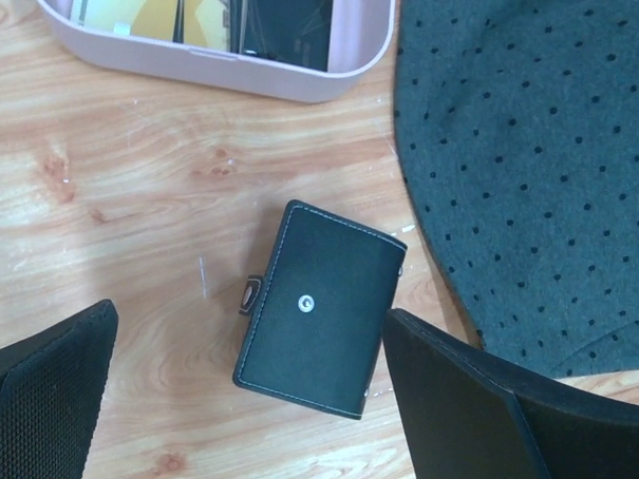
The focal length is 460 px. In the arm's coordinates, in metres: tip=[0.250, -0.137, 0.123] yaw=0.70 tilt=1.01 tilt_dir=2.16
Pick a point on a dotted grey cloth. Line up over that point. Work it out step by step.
Dotted grey cloth: pixel (557, 158)
Where the gripper would land: (214, 314)
Offset right in the picture ≈ 0.198 m
Offset up in the picture ≈ 0.097 m
Picture right, in the arm's axes = (cos(yaw), sin(yaw)) = (cos(0.70), sin(0.70)) = (0.765, 0.644)
Picture up, in the arm's axes = (-sin(yaw), cos(yaw)) = (-0.644, 0.765)
Move = offset right × picture right + offset up × picture up = 0.198 × (0.765, 0.644) + 0.097 × (-0.644, 0.765) = (0.089, 0.202) m
New position = tip + move = (0.250, -0.137) + (0.089, 0.202) = (0.339, 0.065) m
Distance to move = √(0.089² + 0.202²) = 0.221 m
Already lined up (within 0.02 m)? 0.221 ≥ 0.02, so no
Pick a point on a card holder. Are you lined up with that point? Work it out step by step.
Card holder: pixel (321, 295)
Where the gripper would land: (214, 314)
Offset right in the picture ≈ 0.055 m
Offset up in the picture ≈ 0.011 m
Picture right, in the arm's axes = (cos(yaw), sin(yaw)) = (cos(0.70), sin(0.70)) = (0.765, 0.644)
Picture up, in the arm's axes = (-sin(yaw), cos(yaw)) = (-0.644, 0.765)
Move = offset right × picture right + offset up × picture up = 0.055 × (0.765, 0.644) + 0.011 × (-0.644, 0.765) = (0.035, 0.044) m
New position = tip + move = (0.250, -0.137) + (0.035, 0.044) = (0.285, -0.093) m
Distance to move = √(0.035² + 0.044²) = 0.056 m
Lined up (within 0.02 m)? 0.056 ≥ 0.02, so no
